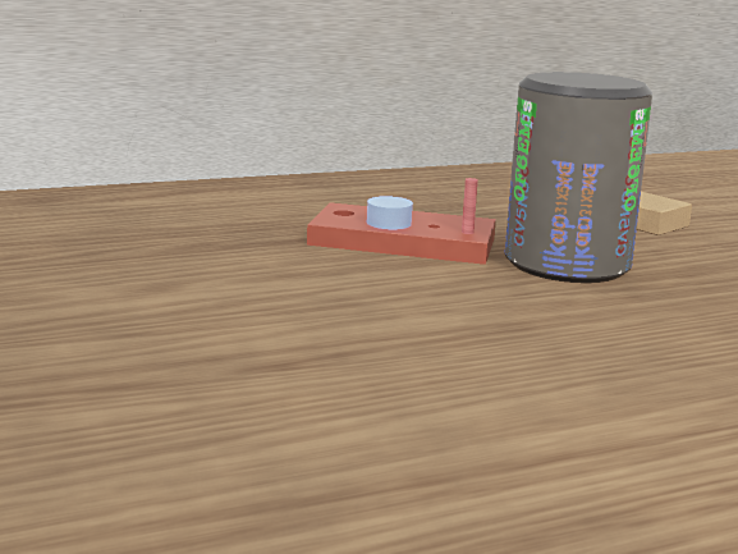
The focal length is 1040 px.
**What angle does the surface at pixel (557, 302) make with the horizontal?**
0°

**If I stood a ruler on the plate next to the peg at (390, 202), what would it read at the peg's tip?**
1.3 centimetres

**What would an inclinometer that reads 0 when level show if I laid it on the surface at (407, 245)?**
90°

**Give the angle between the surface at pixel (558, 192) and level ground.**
90°

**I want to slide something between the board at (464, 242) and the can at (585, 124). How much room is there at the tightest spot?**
1.0 centimetres

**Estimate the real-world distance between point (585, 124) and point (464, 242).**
10.2 centimetres

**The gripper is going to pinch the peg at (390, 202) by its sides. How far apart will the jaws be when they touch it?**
2.8 centimetres

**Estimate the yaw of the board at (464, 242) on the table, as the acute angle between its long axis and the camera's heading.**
79°

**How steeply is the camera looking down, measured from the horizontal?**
19°

